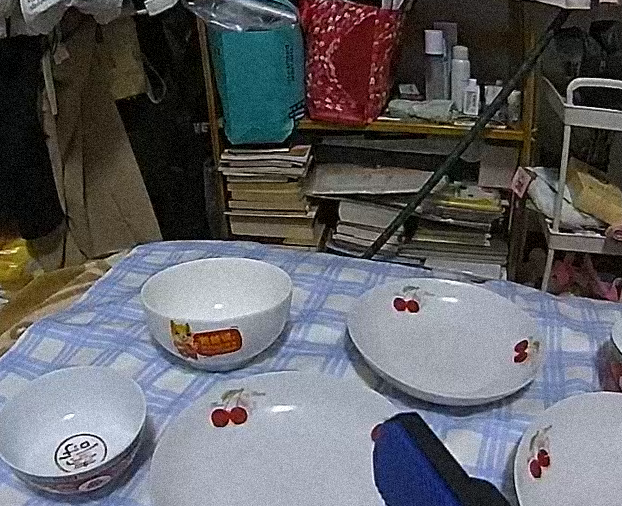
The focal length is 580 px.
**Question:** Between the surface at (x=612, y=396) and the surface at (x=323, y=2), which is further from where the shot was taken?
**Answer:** the surface at (x=323, y=2)

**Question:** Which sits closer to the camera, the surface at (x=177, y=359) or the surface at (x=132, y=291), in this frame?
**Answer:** the surface at (x=177, y=359)

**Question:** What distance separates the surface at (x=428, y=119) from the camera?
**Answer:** 45.6 inches

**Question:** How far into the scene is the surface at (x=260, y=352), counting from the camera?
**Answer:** 19.8 inches

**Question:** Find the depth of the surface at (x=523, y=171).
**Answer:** 43.0 inches

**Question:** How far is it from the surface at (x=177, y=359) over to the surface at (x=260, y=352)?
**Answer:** 3.0 inches

